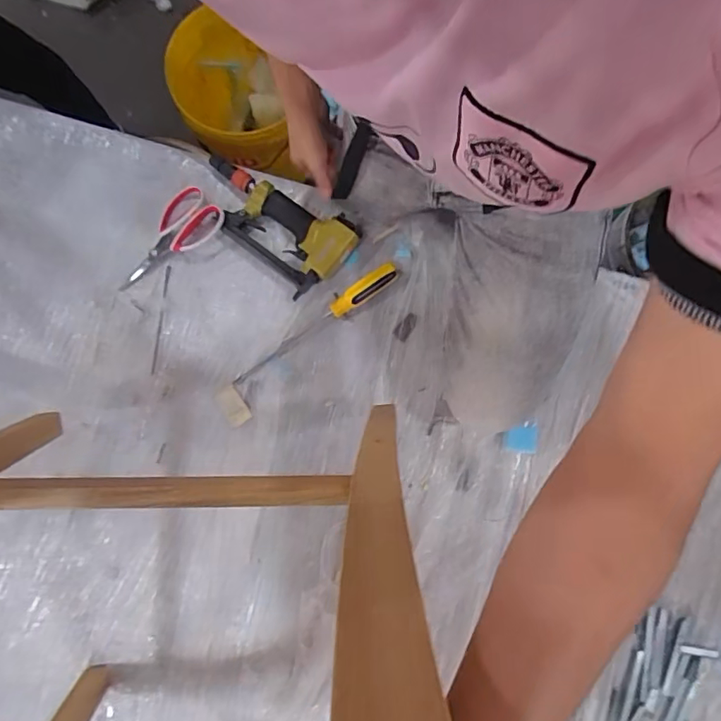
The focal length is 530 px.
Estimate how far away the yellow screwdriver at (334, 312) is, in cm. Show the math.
Edges: (238, 385), (395, 263)
Real span parallel to the image plane ≈ 29.2 cm
Apparent span = √((395 − 238)² + (385 − 263)²) = 199 px
Distance = focal length × real span / apparent span = 530 × 29.2 / 199 = 77.8 cm
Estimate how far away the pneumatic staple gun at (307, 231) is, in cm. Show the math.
Edges: (211, 155), (328, 278)
Real span parallel to the image plane ≈ 25.7 cm
Apparent span = √((328 − 211)² + (278 − 155)²) = 170 px
Distance = focal length × real span / apparent span = 530 × 25.7 / 170 = 80.1 cm
